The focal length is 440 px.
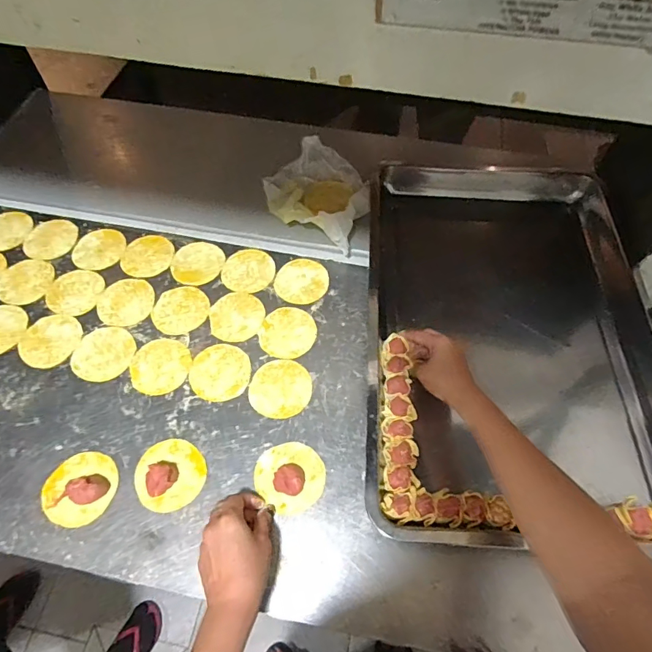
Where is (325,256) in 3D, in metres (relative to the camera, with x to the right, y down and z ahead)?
(-0.001, -0.112, 0.713)

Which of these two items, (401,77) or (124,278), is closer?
(401,77)

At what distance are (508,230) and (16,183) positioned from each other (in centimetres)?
88.9

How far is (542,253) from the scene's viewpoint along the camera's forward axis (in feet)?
2.430

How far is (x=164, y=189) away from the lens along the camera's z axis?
81.6 cm

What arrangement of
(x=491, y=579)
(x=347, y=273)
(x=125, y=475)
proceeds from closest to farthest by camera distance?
1. (x=491, y=579)
2. (x=125, y=475)
3. (x=347, y=273)

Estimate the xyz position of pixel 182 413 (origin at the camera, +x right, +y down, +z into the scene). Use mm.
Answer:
(-187, 114, 578)

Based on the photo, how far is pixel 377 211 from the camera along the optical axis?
0.705m

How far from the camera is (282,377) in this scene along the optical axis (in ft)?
1.980

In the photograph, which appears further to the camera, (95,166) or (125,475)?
(95,166)

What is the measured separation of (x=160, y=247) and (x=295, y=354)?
0.981 feet

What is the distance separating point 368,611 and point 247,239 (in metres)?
0.548

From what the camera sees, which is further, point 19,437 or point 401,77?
point 19,437

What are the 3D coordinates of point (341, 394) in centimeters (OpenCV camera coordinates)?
(2.1, 9.2, 59.2)

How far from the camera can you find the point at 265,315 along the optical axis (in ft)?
2.160

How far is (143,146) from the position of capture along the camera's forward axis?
851 millimetres

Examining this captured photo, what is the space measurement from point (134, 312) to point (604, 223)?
76.7cm

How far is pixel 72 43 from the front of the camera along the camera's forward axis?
52.8 centimetres

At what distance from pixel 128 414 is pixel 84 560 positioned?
0.168m

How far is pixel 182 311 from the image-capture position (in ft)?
2.156

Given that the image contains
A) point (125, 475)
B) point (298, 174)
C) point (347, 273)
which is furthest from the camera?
point (298, 174)

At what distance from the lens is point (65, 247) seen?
0.716m

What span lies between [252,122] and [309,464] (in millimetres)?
667
